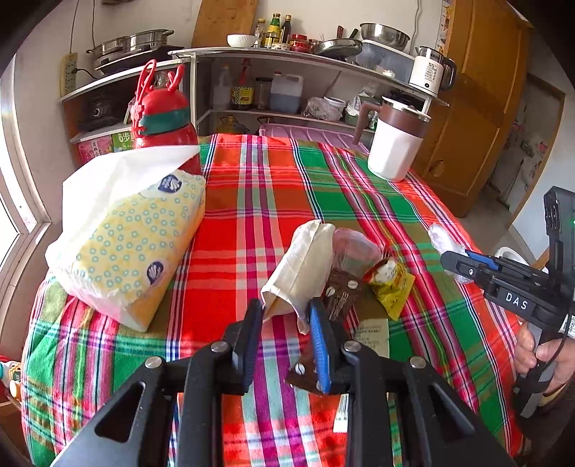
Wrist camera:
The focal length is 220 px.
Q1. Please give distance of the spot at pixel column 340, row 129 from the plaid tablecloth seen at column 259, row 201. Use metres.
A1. 1.102 m

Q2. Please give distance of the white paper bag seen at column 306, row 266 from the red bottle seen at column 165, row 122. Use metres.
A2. 0.191 m

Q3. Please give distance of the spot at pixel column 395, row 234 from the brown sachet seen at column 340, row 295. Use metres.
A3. 0.144 m

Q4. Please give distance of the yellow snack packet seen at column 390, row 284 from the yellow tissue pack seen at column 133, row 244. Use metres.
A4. 0.191 m

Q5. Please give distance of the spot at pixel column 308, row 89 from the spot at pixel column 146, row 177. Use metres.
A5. 1.219 m

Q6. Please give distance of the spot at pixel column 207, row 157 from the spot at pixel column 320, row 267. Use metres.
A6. 0.258 m

